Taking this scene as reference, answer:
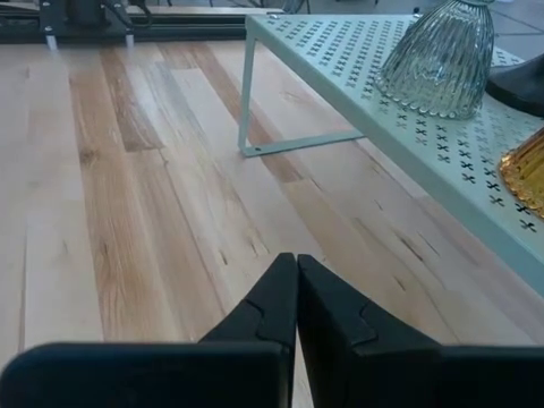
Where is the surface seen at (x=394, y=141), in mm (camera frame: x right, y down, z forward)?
(63, -32, 192)

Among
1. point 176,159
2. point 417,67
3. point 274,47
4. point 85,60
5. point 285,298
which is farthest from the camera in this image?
point 85,60

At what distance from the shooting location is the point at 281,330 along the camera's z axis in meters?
0.063

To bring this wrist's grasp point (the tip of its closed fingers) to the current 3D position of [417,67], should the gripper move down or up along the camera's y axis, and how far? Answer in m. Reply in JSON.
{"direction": "up", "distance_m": 0.097}

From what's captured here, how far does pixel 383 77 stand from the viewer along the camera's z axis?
229 mm

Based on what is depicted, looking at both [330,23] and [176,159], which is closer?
[330,23]

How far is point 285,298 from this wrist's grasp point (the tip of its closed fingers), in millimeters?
34

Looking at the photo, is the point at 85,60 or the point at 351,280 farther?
the point at 85,60

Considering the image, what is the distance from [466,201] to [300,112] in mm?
335

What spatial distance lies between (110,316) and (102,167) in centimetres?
15.9

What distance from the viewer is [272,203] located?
1.110 feet

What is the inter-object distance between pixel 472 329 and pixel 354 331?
25.7 cm

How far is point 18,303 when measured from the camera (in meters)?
0.230

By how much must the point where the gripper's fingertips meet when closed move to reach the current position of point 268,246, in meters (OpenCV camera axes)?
(-0.011, 0.015, 0.190)

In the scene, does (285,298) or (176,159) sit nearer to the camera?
(285,298)

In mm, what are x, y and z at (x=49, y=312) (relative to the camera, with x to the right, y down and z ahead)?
(-142, 69, 229)

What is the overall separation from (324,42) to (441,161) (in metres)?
0.147

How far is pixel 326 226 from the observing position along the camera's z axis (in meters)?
0.328

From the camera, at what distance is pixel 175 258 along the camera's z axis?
0.905 ft

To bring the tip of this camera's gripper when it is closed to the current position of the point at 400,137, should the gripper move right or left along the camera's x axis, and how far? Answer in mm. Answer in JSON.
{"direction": "right", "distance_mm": 58}

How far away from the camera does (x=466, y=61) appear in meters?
0.207

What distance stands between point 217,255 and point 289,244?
61mm

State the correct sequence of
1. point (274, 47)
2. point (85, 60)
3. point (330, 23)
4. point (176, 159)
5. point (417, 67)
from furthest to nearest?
point (85, 60), point (176, 159), point (330, 23), point (274, 47), point (417, 67)

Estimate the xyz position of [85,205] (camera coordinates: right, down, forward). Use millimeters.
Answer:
(-154, 1, 300)

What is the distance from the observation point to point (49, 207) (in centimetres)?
29.2

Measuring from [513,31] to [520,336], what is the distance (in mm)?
4477

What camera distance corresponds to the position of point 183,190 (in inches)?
13.05
